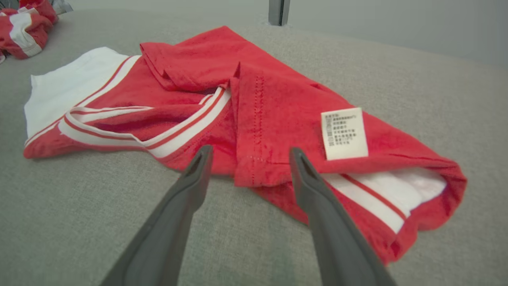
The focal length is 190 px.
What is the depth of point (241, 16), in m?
0.637
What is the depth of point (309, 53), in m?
0.274
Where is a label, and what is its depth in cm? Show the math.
Position in the image: (344, 133)
Endpoints: (340, 109), (347, 158)
Size in pixels = √((347 − 340)² + (158 − 109)²) = 49 px
Actual size ≈ 3.2 cm
Distance from the camera = focal length × actual size ÷ size in pixels = 190 × 3.2 ÷ 49 = 12.4 cm
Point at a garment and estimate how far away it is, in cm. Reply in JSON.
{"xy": [222, 79], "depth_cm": 19.5}
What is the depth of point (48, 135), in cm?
16.2
